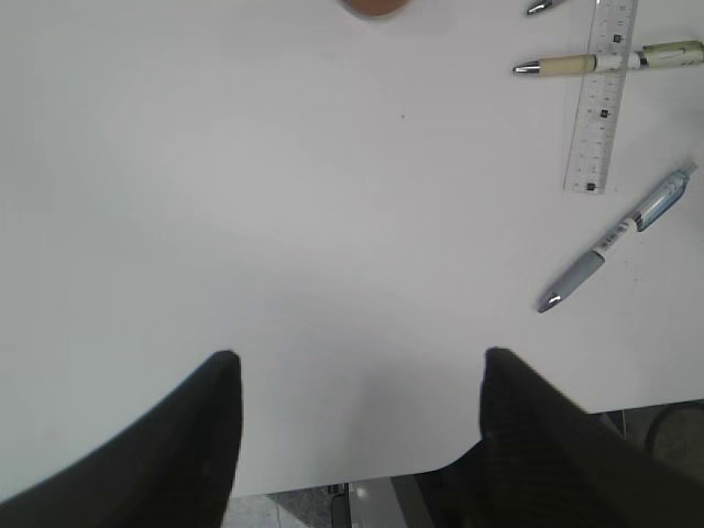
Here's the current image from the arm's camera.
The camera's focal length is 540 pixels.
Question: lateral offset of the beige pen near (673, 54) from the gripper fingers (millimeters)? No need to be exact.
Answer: Probably 214 mm to the right.

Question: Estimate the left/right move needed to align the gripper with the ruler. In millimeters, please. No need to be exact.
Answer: Around 166 mm to the right.

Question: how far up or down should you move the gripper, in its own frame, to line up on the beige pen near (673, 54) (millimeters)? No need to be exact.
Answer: I'd say 61 mm up.

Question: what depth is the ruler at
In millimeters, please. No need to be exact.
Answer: 374 mm or so.

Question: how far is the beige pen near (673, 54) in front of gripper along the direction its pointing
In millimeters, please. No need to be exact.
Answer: Approximately 294 mm.

